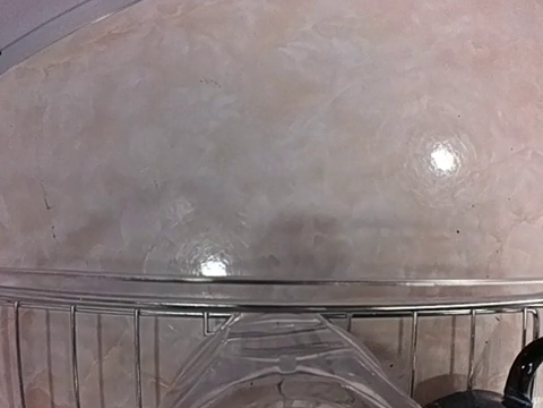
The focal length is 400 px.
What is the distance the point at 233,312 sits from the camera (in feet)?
0.600

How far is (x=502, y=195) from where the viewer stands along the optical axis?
19.8 cm

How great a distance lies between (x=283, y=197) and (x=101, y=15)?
157 mm

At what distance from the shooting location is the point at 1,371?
0.562ft

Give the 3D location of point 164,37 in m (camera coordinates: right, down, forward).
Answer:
(-0.059, -0.092, 0.203)

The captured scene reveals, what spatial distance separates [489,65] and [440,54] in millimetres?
34

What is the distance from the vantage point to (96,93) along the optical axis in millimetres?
197

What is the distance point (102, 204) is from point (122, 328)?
2.42 inches

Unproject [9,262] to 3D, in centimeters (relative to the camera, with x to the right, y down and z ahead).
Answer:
(-14.0, 2.9, 18.1)

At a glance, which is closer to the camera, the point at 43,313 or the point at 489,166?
the point at 43,313

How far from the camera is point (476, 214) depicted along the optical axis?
196 mm

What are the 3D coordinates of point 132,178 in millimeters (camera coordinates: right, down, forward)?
(-69, -13, 191)

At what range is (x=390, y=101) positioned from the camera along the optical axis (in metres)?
0.203

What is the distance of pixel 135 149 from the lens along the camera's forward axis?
193mm

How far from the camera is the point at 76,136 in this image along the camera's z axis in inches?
7.59

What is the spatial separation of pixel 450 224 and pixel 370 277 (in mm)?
52

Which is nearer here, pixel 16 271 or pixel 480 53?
pixel 16 271

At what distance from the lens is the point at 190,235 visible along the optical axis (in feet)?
0.615

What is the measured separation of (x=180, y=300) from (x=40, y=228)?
0.277 ft

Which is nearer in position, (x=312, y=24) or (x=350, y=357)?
(x=350, y=357)

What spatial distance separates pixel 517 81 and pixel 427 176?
0.322ft
